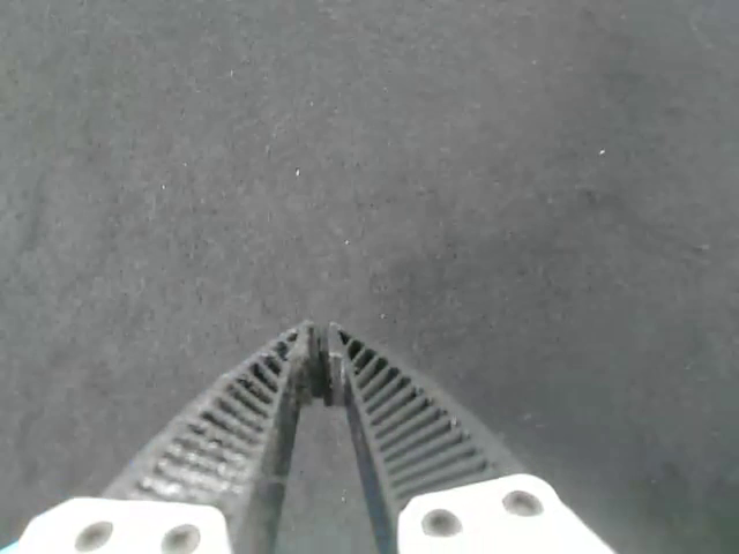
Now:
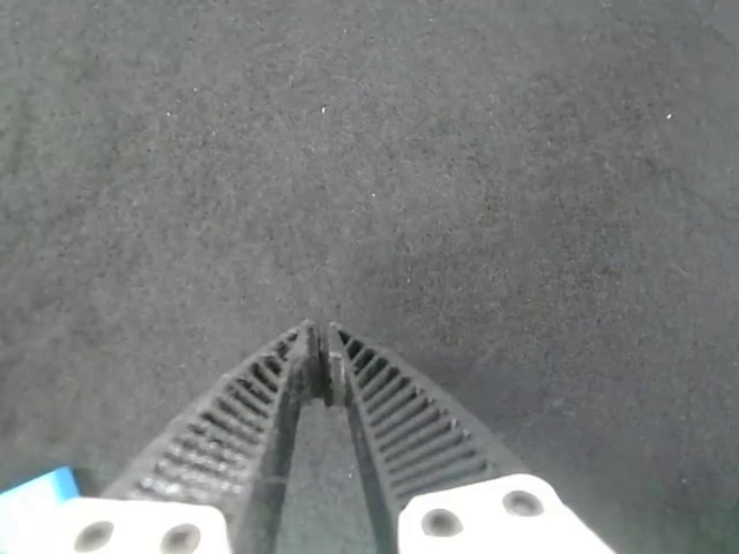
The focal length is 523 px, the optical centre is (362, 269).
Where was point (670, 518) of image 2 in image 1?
[643, 518]
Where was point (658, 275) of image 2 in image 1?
[606, 292]
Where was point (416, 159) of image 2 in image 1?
[381, 208]
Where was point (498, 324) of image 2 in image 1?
[466, 349]
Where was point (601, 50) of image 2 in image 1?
[535, 101]
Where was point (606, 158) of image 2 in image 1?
[548, 194]
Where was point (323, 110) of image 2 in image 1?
[297, 173]
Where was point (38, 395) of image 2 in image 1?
[57, 446]
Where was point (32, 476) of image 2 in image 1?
hidden
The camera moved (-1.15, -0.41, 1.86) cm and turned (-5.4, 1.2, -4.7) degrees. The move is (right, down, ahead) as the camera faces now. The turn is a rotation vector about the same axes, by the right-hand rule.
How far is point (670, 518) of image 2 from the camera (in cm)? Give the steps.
In image 1: (643, 518)
Lens distortion: small
With the camera's turn undone = (643, 518) rotated by (5.4, -1.2, 4.7) degrees = (600, 478)
Disparity in x = 600 - 670 = -70 px
Pixels from centre = 600 - 362 = 238 px
Depth = (focal length · move right - pixels from centre · move ahead) / disparity = (523 · (-1.15) - 238 · 1.86) / (-70) = (-601.45 - 442.68) / (-70) = -1044.13 / (-70) = 14.9 cm
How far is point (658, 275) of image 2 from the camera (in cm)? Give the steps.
In image 1: (606, 292)
Lens distortion: small
With the camera's turn undone = (606, 292) rotated by (5.4, -1.2, 4.7) degrees = (592, 262)
Disparity in x = 592 - 658 = -66 px
Pixels from centre = 592 - 362 = 230 px
Depth = (focal length · move right - pixels from centre · move ahead) / disparity = (523 · (-1.15) - 230 · 1.86) / (-66) = (-601.45 - 427.8) / (-66) = -1029.25 / (-66) = 15.6 cm
